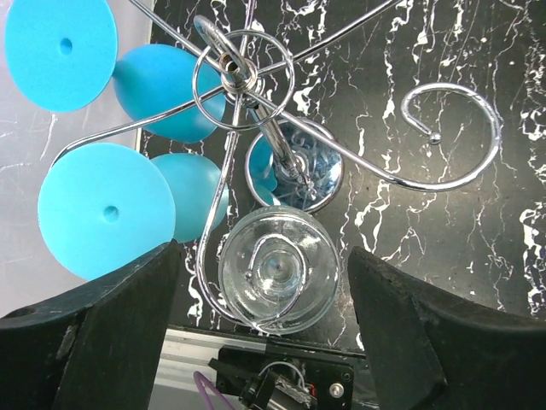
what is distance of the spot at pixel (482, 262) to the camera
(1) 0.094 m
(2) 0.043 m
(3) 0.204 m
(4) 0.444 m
4
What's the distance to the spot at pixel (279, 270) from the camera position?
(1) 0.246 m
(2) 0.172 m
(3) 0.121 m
2
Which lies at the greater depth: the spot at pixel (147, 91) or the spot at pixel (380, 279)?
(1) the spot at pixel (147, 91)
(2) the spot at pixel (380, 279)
1
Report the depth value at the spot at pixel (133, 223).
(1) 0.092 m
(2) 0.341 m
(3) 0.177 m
3
